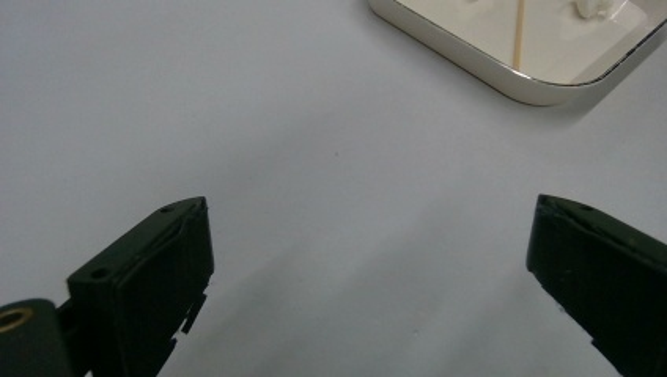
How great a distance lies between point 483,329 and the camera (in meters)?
0.111

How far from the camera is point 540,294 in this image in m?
0.117

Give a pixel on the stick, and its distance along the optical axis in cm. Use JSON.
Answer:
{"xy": [519, 36], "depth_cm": 19.6}

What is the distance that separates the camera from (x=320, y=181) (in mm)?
142

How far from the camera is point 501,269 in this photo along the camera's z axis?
12.2 centimetres

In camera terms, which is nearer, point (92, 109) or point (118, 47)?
point (92, 109)

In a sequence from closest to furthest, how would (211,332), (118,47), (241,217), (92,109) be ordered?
1. (211,332)
2. (241,217)
3. (92,109)
4. (118,47)

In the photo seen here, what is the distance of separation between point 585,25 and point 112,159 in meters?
0.268

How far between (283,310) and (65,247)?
0.279 ft

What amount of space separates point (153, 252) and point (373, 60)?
6.17 inches

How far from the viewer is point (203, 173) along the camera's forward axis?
14.3 centimetres

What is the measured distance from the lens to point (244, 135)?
0.509 ft

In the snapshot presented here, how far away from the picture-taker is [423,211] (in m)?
0.135

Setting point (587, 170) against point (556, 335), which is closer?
point (556, 335)

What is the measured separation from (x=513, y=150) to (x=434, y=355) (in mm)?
97

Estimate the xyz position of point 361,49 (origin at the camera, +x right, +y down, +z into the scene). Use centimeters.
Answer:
(1.6, -7.8, 19.1)

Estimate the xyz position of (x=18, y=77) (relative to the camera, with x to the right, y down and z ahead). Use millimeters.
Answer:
(-162, -57, 175)

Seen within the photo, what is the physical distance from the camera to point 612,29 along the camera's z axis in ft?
0.661
